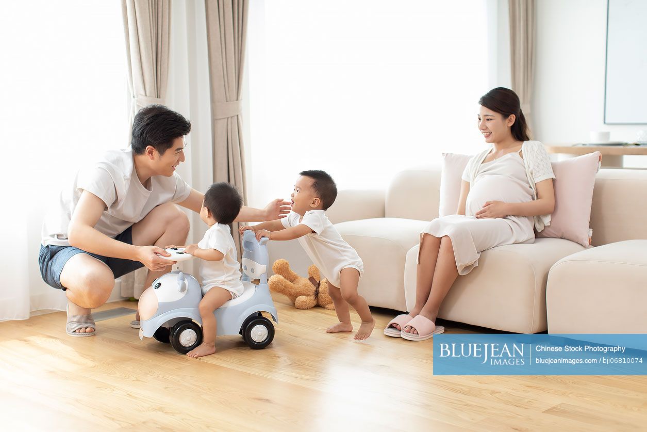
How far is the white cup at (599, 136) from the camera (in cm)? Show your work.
Edges: (589, 136), (610, 136)
Physical span ≈ 14.2 cm
Span in pixels = 610 − 589 = 21 px
Focal length ≈ 640 px
Distance = focal length × physical span ÷ span in pixels = 640 × 14.2 ÷ 21 = 432.8 cm
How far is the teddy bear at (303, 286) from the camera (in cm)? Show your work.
Edges: (267, 281), (329, 293)
Physical span ≈ 31.0 cm
Span in pixels = √((329 − 267)² + (293 − 281)²) = 63 px
Distance = focal length × physical span ÷ span in pixels = 640 × 31.0 ÷ 63 = 314.9 cm
